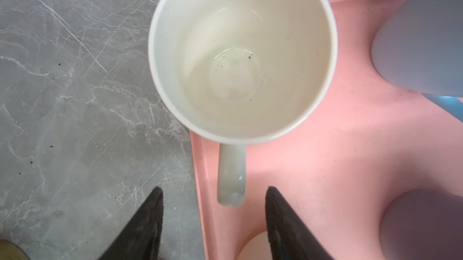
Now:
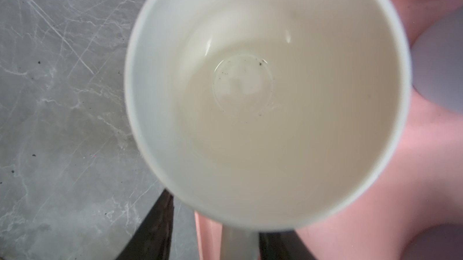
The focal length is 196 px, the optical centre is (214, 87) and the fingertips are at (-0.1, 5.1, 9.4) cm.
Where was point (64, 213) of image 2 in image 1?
[78, 199]
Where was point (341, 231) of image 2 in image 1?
[327, 202]
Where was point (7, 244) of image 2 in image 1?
[22, 232]
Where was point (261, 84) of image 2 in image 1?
[251, 74]
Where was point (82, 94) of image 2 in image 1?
[97, 90]
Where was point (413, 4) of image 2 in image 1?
[371, 6]
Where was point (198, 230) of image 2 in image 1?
[200, 207]
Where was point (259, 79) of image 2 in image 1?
[249, 70]
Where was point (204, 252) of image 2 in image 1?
[206, 227]
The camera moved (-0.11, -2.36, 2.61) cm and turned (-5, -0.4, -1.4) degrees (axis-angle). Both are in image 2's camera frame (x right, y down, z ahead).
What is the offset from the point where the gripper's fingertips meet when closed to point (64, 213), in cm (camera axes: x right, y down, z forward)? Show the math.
Same point in image 1: (78, 199)
Lens distortion: small
With the camera's turn undone = (78, 199) rotated by (5, 0.4, 1.4) degrees = (83, 174)
Shift in y = 174 - 213 = -39 px
Pixels from centre = 174 - 87 = 87 px
Depth = (focal length · move down - pixels from centre · move ahead) / shift = (196 · (-2.36) - 87 · 2.61) / (-39) = (-462.56 - 227.07) / (-39) = -689.63 / (-39) = 17.7 cm
Right of the camera ≈ -13.5 cm
Down from the camera ≈ 10.7 cm
Offset = (right, down, depth) - fingertips = (-13.5, 10.7, 17.7) - (-0.1, 5.1, 9.4) = (-13.4, 5.6, 8.3) cm
Would closing now pinch that exact spot? no
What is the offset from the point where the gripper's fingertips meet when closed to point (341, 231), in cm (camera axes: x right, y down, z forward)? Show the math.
Same point in image 1: (327, 202)
Lens distortion: small
With the camera's turn undone = (327, 202) rotated by (5, 0.4, 1.4) degrees = (321, 183)
Shift in y = 183 - 231 = -48 px
Pixels from centre = 183 - 87 = 96 px
Depth = (focal length · move down - pixels from centre · move ahead) / shift = (196 · (-2.36) - 96 · 2.61) / (-48) = (-462.56 - 250.56) / (-48) = -713.12 / (-48) = 14.9 cm
Right of the camera ≈ 9.7 cm
Down from the camera ≈ 10.3 cm
Offset = (right, down, depth) - fingertips = (9.7, 10.3, 14.9) - (-0.1, 5.1, 9.4) = (9.8, 5.2, 5.5) cm
Would closing now pinch that exact spot? no
